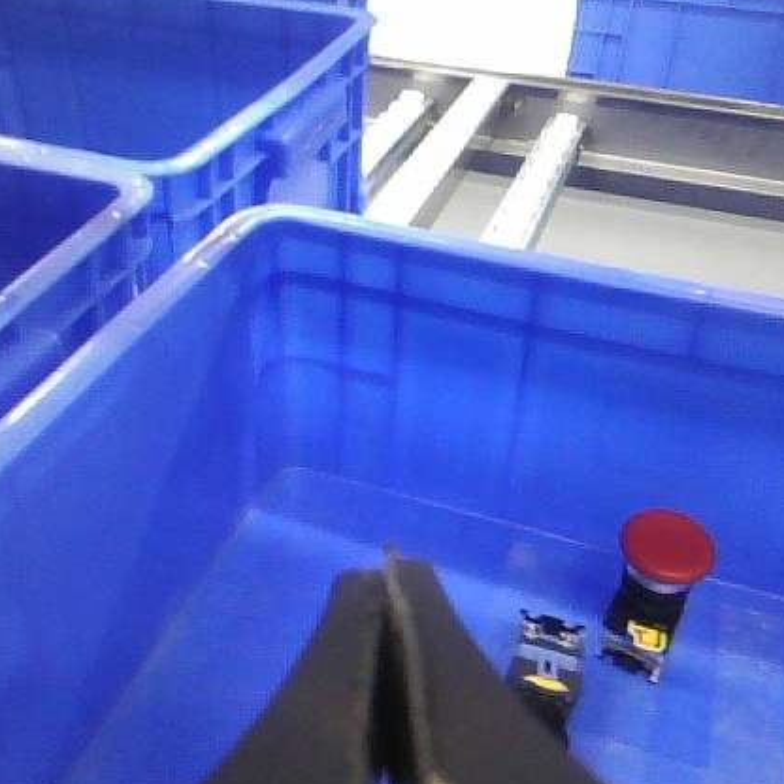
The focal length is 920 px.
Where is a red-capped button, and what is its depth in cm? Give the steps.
Position in the image: (668, 545)
Endpoints: (622, 547), (713, 547)
Span in the image = 713 - 622 = 91 px
Actual span: about 3.6 cm
Depth = focal length * actual span / span in the image = 920 * 3.6 / 91 = 36.4 cm
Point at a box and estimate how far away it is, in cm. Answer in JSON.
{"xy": [242, 119], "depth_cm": 49.8}
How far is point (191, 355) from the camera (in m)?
0.379
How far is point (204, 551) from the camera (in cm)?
43.8
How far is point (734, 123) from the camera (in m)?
0.870
